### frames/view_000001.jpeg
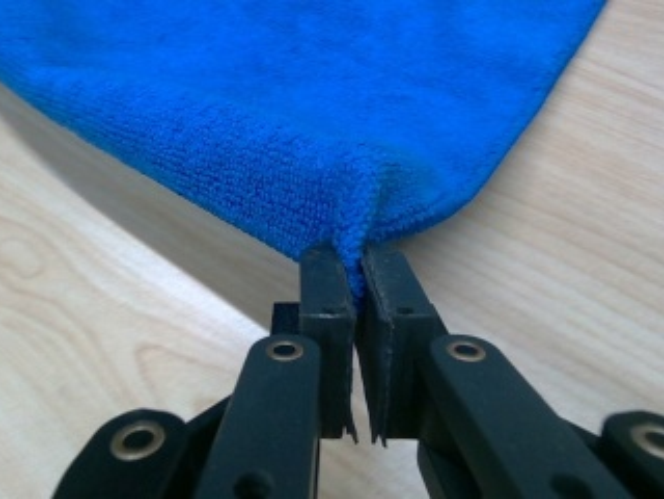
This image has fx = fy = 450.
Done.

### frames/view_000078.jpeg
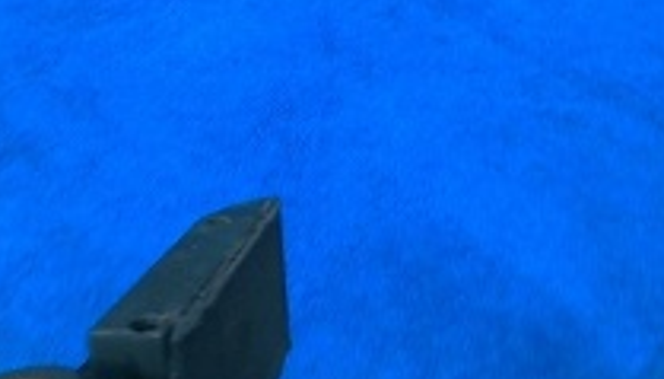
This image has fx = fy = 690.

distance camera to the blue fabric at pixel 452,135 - 17.7 centimetres
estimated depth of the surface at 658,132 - 16.6 centimetres
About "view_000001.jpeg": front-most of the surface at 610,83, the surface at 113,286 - The surface at 113,286
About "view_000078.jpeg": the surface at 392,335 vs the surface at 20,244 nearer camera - The surface at 392,335
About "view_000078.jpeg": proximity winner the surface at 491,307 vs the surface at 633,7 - The surface at 491,307
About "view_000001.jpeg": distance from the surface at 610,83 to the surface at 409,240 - 12.3 centimetres
